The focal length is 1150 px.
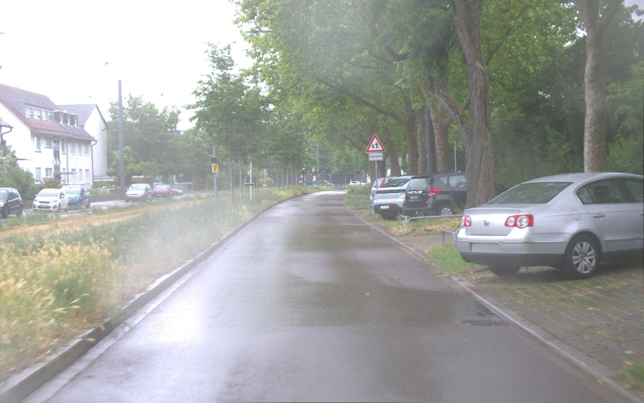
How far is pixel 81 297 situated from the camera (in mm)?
11485

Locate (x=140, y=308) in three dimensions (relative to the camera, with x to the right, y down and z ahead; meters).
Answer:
(-1.92, 1.18, 12.28)

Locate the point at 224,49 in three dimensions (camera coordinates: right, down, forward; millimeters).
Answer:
(-3987, -6110, 47998)

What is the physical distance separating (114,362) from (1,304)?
106 centimetres

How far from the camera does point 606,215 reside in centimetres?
1621

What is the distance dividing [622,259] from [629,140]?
892 inches

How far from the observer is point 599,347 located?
34.2ft

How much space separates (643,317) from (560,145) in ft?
104

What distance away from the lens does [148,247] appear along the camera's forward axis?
20.3m

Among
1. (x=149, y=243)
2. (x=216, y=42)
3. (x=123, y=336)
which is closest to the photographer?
(x=123, y=336)

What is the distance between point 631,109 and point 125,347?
26800mm

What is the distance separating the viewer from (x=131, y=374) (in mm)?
9079

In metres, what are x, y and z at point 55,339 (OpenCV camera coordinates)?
(-2.22, 1.18, 9.67)

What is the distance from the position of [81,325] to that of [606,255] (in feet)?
27.5

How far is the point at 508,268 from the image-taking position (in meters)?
17.1

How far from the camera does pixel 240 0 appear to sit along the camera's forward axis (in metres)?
49.4

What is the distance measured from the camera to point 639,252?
16526 millimetres

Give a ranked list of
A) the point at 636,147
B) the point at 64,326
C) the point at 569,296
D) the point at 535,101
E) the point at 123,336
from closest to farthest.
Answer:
the point at 64,326
the point at 123,336
the point at 569,296
the point at 636,147
the point at 535,101

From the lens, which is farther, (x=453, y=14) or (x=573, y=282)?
(x=453, y=14)

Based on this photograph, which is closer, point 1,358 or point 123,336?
point 1,358

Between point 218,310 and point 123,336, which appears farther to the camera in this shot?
point 218,310

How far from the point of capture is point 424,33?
34.1 metres

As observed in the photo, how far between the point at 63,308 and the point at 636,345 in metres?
5.32
